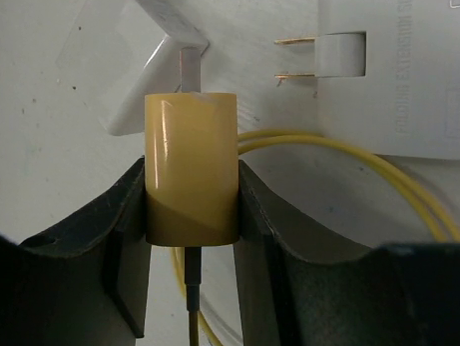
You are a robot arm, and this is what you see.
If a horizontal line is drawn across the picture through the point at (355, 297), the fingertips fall above it.
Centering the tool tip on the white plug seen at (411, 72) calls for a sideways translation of 2.6 in to the right.
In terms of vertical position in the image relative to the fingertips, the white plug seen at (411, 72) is further up.
